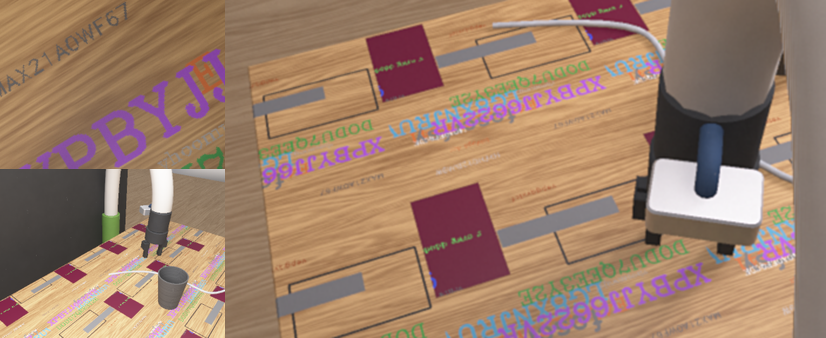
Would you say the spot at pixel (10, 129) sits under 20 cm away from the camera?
yes
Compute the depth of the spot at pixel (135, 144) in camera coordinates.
14.4 cm
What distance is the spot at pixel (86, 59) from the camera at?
14.2 cm
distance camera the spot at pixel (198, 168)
14.5 cm
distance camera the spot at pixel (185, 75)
14.4 cm
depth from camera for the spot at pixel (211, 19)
14.4 cm
